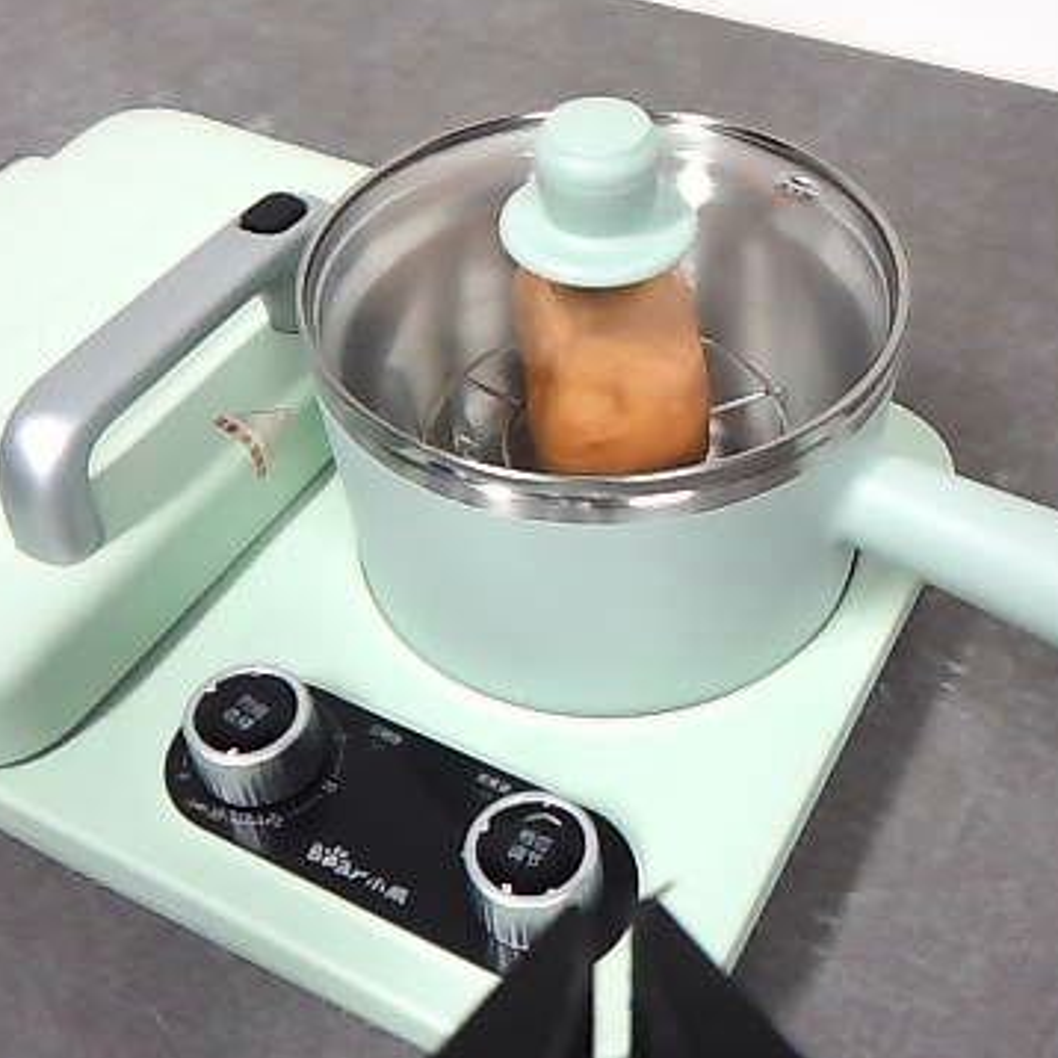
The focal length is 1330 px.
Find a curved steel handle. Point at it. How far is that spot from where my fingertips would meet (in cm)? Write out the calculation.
Where the fingertips would meet: pixel (616, 947), depth ≈ 12.3 cm
Curved steel handle: pixel (125, 382), depth ≈ 35.3 cm
Forward = object depth − fingertip depth = 35.3 − 12.3 = 23.0 cm
Right of the fingertips ≈ -12.8 cm
Down from the fingertips ≈ -9.5 cm
Straight-line distance = √(forward² + right² + down²) = √(23.0² + (-12.8)² + (-9.5)²) = 28.0 cm
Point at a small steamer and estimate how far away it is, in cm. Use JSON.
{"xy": [625, 571], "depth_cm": 31.9}
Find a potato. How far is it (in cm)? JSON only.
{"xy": [613, 382], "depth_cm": 34.0}
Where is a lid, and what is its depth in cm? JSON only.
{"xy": [823, 249], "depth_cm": 36.4}
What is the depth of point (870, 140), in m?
0.651
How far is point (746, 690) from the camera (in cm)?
37.1
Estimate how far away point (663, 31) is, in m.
0.724
